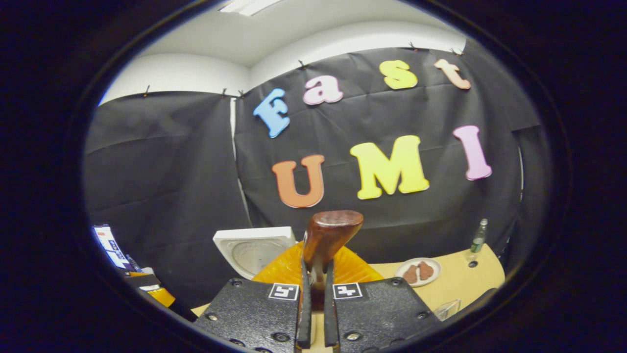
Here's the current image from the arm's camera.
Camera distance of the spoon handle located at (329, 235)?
about 77 millimetres
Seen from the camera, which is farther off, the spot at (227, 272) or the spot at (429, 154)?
the spot at (227, 272)
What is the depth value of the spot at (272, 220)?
about 920 millimetres
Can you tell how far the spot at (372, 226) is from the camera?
about 702 millimetres
